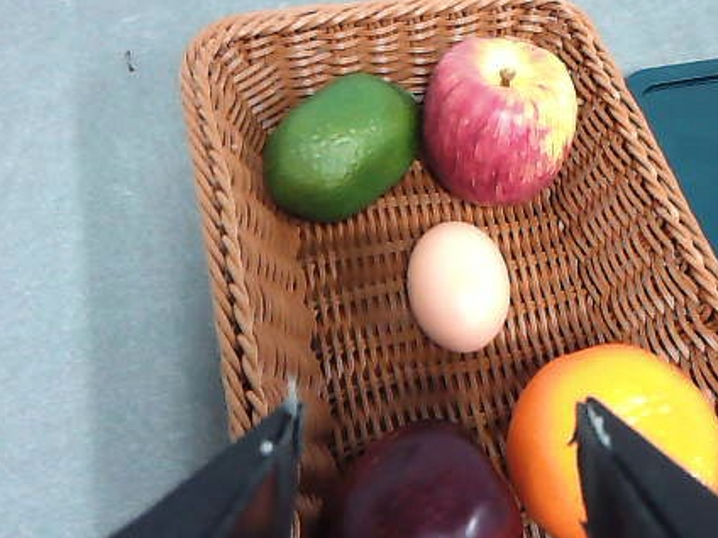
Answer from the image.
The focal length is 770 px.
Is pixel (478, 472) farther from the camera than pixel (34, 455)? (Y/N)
N
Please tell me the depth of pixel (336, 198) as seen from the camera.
33.9 cm.
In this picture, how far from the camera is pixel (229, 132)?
34.5 cm or so.
